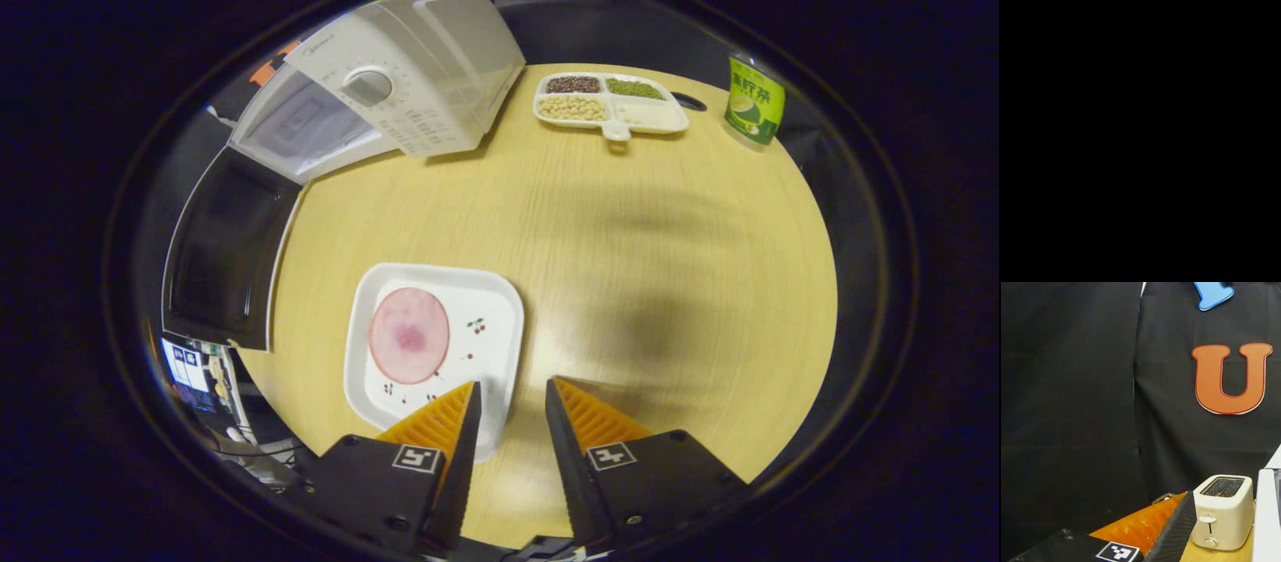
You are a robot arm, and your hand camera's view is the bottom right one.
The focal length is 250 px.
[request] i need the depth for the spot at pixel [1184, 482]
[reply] approx. 92.4 centimeters
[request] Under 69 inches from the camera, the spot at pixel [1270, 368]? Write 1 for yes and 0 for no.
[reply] 1
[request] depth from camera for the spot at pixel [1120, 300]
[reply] approx. 87.1 centimeters
